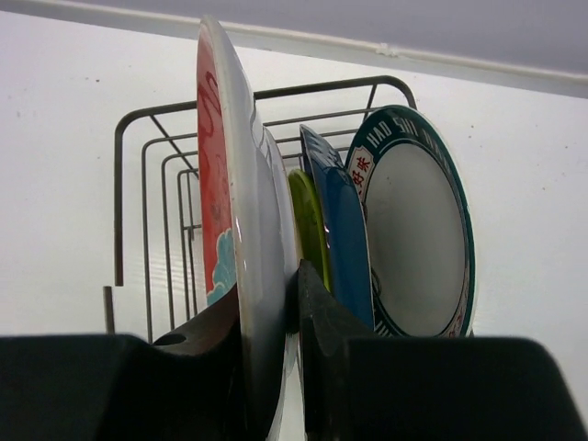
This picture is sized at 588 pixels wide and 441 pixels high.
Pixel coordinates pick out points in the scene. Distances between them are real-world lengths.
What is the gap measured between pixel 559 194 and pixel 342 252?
306 mm

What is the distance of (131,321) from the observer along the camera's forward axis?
0.37 m

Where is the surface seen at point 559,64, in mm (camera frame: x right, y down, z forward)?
(311, -187, 424)

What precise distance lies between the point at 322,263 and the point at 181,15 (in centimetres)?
40.3

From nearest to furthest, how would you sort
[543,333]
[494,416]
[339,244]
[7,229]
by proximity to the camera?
[494,416] < [339,244] < [543,333] < [7,229]

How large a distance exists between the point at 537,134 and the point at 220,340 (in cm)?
45.6

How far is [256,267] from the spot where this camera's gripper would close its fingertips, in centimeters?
5.2

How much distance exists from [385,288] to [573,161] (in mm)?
278

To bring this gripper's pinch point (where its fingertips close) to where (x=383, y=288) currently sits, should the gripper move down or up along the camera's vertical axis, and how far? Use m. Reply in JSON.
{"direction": "down", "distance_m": 0.037}

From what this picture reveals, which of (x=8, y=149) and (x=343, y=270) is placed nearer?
(x=343, y=270)

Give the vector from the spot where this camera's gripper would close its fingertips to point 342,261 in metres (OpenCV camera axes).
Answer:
(0.035, 0.005, 0.081)

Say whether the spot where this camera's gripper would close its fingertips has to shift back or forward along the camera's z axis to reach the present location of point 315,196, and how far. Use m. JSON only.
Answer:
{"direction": "forward", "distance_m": 0.094}

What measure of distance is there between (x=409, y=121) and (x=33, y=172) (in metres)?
0.41

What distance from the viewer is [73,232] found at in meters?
0.39

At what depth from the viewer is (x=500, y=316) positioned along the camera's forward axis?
0.36m

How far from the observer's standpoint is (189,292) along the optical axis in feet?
1.22

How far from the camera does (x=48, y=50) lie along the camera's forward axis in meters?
0.45

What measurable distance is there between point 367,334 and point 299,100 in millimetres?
383

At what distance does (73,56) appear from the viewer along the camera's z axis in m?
0.44

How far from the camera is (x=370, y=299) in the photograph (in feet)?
0.82

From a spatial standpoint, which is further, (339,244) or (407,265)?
(407,265)

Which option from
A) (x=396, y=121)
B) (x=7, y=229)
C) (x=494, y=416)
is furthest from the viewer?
(x=7, y=229)

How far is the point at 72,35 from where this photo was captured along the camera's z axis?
451 millimetres

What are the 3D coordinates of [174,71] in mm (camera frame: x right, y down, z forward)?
(-147, -183, 435)

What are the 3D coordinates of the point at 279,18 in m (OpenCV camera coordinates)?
(-0.019, -0.249, 0.439)

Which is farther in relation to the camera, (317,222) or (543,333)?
(543,333)

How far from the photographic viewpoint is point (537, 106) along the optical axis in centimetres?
41.3
